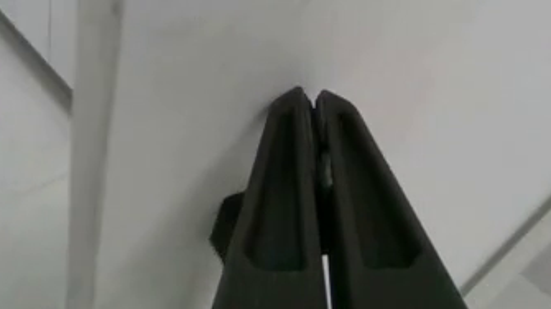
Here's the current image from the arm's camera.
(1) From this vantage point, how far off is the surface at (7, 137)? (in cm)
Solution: Approximately 96.7 cm
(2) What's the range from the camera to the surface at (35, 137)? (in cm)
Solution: Approximately 97.7 cm
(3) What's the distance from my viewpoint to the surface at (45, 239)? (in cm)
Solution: Approximately 85.1 cm
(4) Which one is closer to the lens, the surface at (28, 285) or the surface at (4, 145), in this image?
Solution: The surface at (28, 285)
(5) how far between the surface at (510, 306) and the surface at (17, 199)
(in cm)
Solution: Approximately 85.6 cm
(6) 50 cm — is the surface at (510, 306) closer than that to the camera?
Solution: No
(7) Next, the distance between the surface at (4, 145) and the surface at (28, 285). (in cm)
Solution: Approximately 28.6 cm
